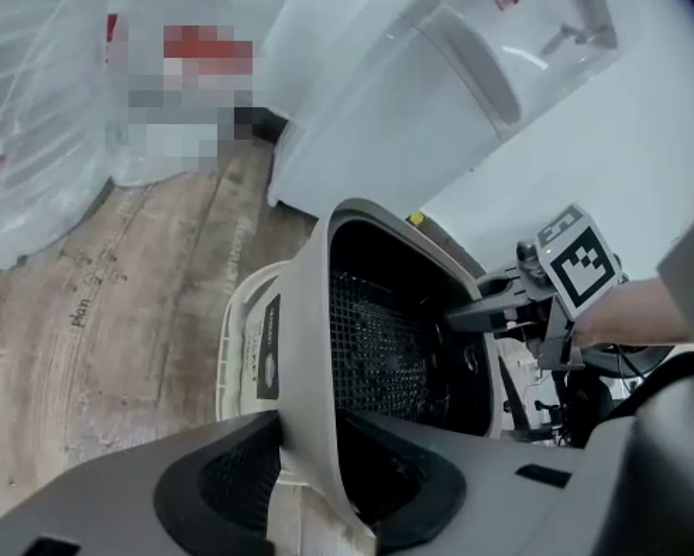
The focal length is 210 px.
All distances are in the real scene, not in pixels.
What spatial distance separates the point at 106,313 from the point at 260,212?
308 mm

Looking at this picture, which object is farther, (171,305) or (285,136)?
(285,136)

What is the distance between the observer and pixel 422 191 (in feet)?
1.438

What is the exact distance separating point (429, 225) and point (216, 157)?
2.871 feet

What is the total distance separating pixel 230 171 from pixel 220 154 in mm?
54

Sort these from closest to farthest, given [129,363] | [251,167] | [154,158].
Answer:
[129,363], [154,158], [251,167]

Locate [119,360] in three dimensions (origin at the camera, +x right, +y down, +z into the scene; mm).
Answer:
(-256, 88, 145)

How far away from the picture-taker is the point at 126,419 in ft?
0.403

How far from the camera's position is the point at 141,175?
0.228 m

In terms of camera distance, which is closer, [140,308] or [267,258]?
[140,308]

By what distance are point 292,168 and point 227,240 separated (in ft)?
0.569

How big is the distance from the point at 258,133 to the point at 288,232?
345mm

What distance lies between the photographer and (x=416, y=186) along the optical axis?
0.430 m

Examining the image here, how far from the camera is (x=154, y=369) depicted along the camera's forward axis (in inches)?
6.72

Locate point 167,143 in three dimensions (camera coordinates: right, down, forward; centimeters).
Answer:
(-28.5, -24.2, 25.3)

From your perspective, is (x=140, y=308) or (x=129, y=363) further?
(x=140, y=308)

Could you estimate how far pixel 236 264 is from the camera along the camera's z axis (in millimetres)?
306

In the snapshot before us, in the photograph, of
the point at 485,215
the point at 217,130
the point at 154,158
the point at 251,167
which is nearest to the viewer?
the point at 154,158

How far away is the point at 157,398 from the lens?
159mm

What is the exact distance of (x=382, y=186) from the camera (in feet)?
1.396

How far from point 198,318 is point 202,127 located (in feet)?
1.138

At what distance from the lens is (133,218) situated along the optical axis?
214 millimetres

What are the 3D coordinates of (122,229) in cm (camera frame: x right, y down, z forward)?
(-30.7, -8.2, 19.7)
